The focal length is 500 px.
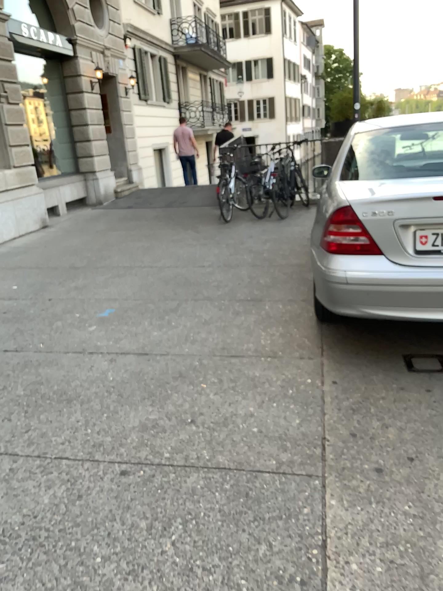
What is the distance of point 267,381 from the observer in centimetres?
290

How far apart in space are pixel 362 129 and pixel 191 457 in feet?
8.65

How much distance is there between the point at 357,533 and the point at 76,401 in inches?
65.5

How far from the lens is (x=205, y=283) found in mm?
4754

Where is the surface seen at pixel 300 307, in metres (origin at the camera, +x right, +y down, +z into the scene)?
(0.63, 0.11, 4.05)

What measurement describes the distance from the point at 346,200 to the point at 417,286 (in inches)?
23.7

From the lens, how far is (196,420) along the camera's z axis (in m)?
2.54

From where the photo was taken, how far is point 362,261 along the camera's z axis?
276cm

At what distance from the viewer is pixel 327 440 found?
2312mm

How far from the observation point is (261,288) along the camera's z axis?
453cm

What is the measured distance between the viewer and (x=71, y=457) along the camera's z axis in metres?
2.30

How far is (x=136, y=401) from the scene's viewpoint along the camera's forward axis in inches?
108

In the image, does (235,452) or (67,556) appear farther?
(235,452)

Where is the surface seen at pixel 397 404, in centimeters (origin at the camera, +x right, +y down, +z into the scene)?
(91, 58, 260)

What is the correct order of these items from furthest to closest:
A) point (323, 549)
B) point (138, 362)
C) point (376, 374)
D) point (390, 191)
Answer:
point (138, 362) → point (376, 374) → point (390, 191) → point (323, 549)

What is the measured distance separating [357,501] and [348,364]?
3.87 feet

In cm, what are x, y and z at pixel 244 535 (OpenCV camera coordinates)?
(8, 87, 180)

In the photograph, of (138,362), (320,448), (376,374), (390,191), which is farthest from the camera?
(138,362)

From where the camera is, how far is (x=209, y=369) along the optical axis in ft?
10.1

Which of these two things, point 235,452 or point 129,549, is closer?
point 129,549

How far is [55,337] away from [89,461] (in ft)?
5.44

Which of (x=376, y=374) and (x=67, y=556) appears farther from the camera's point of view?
(x=376, y=374)

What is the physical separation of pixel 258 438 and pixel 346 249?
1.15 metres
